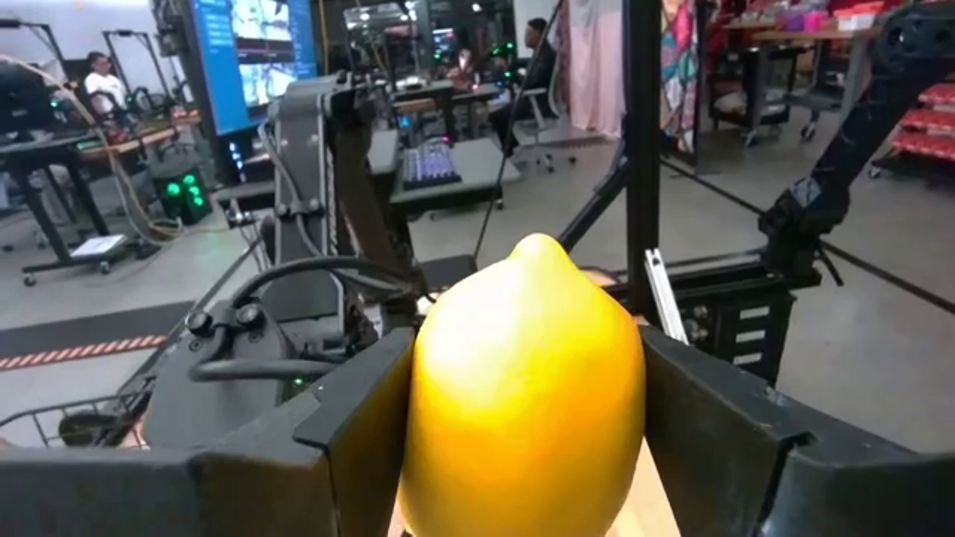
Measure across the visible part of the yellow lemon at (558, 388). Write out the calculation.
Physical size ≈ 4.3 cm
Edge pixels: (412, 382), (644, 392)
Size in the image = √((644 − 412)² + (392 − 382)²) = 232 px
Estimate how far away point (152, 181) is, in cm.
379.4
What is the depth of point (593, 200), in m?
0.702
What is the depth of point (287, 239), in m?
0.332
